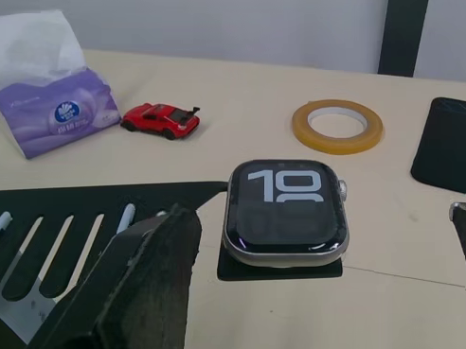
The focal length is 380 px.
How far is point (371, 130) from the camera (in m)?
0.46
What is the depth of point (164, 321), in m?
0.07
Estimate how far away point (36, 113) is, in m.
0.41
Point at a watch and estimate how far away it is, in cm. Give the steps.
Location: (284, 218)
Edges: (225, 213), (344, 213)
Apparent size = 344 - 225 = 119 px
Real size ≈ 3.3 cm
Distance = focal length × real size / apparent size = 380 × 3.3 / 119 = 10.5 cm
